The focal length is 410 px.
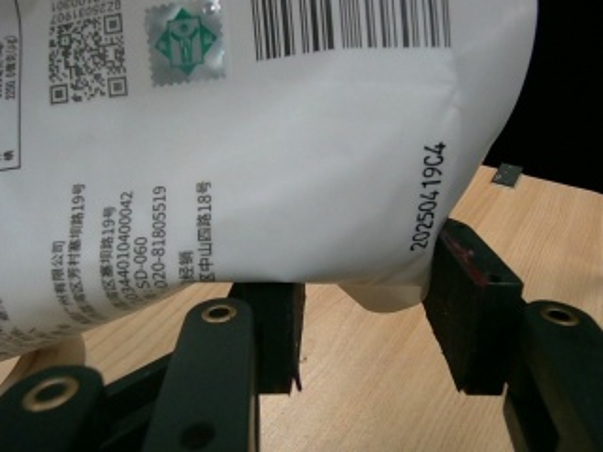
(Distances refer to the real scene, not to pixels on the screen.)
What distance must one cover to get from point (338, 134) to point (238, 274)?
0.028 meters

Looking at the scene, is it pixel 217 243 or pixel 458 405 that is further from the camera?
pixel 458 405

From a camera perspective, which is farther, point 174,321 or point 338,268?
point 174,321

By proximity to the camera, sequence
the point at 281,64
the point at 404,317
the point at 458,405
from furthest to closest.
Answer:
the point at 404,317 > the point at 458,405 > the point at 281,64

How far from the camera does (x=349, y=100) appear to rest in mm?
64

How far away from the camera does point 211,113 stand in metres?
0.066

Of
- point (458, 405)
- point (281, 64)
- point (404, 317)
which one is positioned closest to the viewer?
point (281, 64)

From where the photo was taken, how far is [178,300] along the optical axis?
26.6 cm

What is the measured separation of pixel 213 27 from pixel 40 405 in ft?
0.194

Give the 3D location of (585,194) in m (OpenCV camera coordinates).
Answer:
(0.254, -0.028, 0.351)

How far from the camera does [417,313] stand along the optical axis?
0.800 feet

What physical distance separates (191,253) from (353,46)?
42mm

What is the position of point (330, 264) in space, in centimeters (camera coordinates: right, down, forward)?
(0.5, 0.7, 7.2)

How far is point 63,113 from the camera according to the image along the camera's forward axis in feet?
0.227

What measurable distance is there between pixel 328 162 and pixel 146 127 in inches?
1.19

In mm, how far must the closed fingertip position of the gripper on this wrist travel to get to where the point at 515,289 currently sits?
49

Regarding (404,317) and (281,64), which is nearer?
(281,64)

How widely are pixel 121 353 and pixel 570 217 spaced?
34.1 centimetres

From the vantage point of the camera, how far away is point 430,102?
0.065 meters

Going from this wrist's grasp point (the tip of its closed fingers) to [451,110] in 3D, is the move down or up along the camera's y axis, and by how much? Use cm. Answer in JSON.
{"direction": "up", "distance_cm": 2.7}

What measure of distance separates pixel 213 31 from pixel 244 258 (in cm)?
3.7

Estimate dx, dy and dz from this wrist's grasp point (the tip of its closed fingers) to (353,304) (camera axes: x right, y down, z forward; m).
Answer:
(0.016, 0.041, 0.140)

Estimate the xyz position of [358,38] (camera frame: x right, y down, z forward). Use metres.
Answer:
(0.009, -0.030, 0.064)

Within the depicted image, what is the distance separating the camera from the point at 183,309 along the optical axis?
0.257 metres

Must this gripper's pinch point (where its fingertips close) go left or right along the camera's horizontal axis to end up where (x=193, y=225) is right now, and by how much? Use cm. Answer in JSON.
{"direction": "left", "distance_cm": 3.3}

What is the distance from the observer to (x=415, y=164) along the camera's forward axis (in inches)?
2.66

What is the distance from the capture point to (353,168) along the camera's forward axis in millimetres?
66
